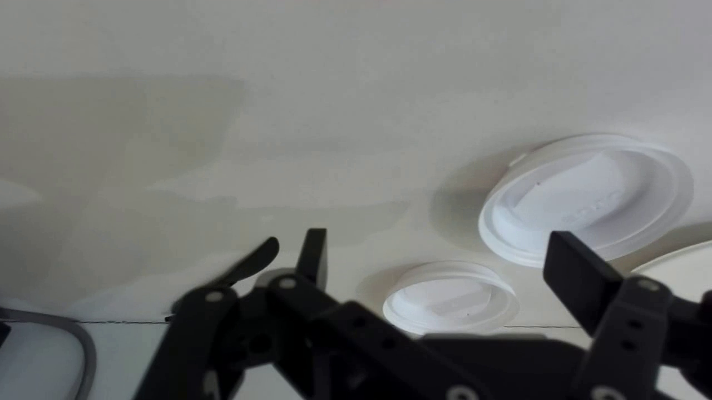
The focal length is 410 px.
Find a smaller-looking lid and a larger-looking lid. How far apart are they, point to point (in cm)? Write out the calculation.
Smaller-looking lid: pixel (444, 302), depth ~ 30.4 cm
Larger-looking lid: pixel (584, 194), depth ~ 20.7 cm
Offset in the image plane ~ 9.4 cm
Depth offset = 30.4 - 20.7 = 9.7 cm
Total distance = sqrt(offset in the image plane**2 + depth offset**2) = sqrt(9.4**2 + 9.7**2) = 13.5 cm
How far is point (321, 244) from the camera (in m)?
0.142
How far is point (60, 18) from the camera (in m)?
0.155
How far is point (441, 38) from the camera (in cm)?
15.0
